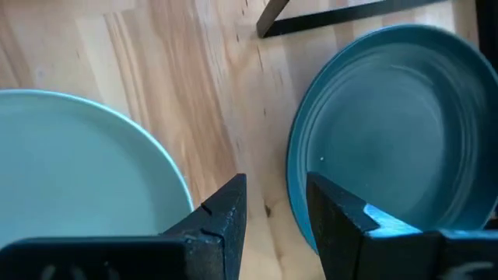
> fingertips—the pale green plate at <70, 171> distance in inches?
5.9
